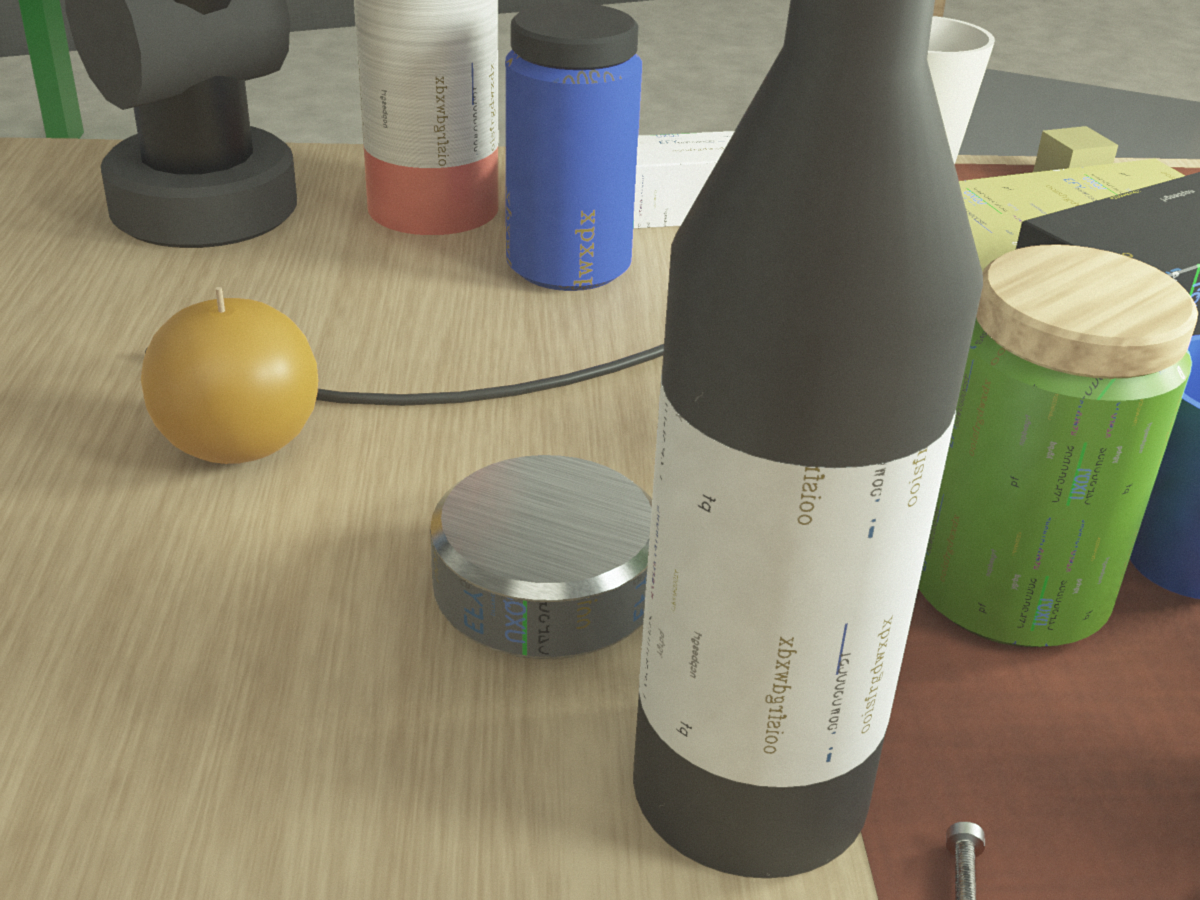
Input: What is the depth value of the bolt at <965, 855>, in cm? No need to be exact.
Output: 41 cm
Input: farther from camera: the point at <703, 523> or the jar at <571, 144>?
Output: The jar at <571, 144>
Input: Find the depth of the can at <542, 556>. [cm] No need to be exact.
Output: 47 cm
Input: Please give distance of the bolt at <965, 855> from the can at <542, 556>. [cm] No need to be exact.
Output: 17 cm
Input: Would you say the point at <659, 819> or the point at <517, 122> is farther from the camera?
Output: The point at <517, 122>
Input: hey which is further back, the point at <519, 89> or the point at <642, 685>
Output: The point at <519, 89>
Input: Along the viewing direction, how far away is the point at <1175, 384>, in cm? No need to be exact.
Output: 44 cm
